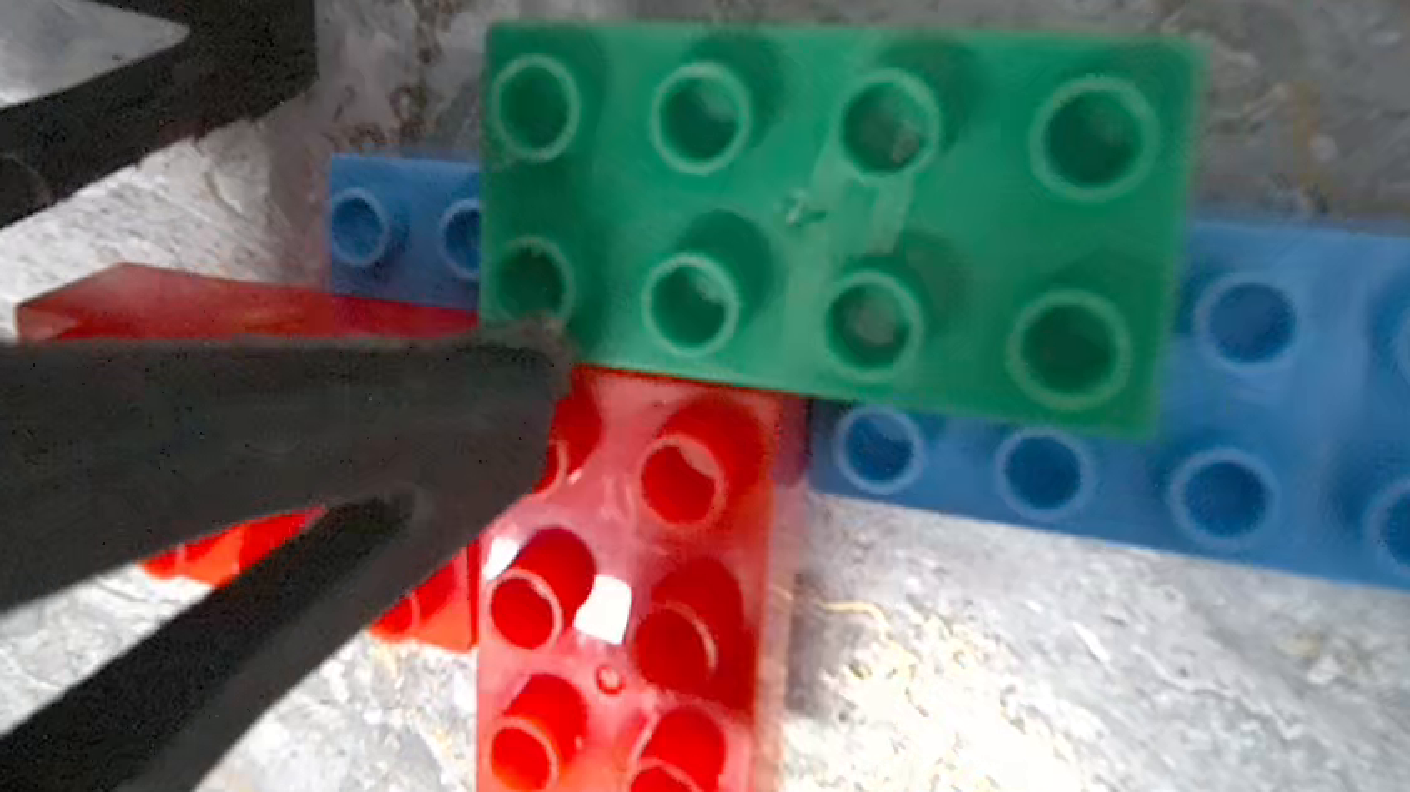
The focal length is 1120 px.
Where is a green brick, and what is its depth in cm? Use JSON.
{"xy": [831, 212], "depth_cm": 9.9}
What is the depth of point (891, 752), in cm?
14.9
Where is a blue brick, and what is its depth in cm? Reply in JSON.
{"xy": [1332, 456], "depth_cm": 10.1}
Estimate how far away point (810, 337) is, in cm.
10.0
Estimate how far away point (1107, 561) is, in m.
0.135
